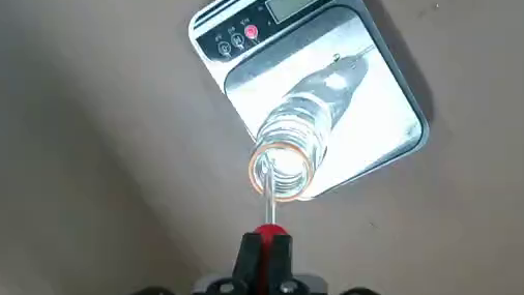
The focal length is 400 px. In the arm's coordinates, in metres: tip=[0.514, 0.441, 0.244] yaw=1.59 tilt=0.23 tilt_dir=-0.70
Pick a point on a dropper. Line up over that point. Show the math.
Dropper: at (265, 236)
Where the gripper would land: (300, 160)
Gap right in the image ≈ 0.000 m
Gap up in the image ≈ 0.012 m, after correcting for the viewing angle (in raw pixels, the point is below the landing spot)
Image right, in the arm's axes = (cos(yaw), sin(yaw)) = (cos(1.59), sin(1.59)) = (-0.019, 1.000)
Image up, in the arm's axes = (-sin(yaw), cos(yaw)) = (-1.000, -0.019)
Move = gap right × image right + gap up × image up = 0.000 × (-0.019, 1.000) + 0.012 × (-1.000, -0.019) = (-0.012, 0.000) m
Target = tip + move = (0.514, 0.441) + (-0.012, 0.000) = (0.502, 0.441) m
Distance to move = √((-0.012)² + 0.000²) = 0.012 m
Already lined up (within 0.02 m)? 0.012 < 0.02, so yes
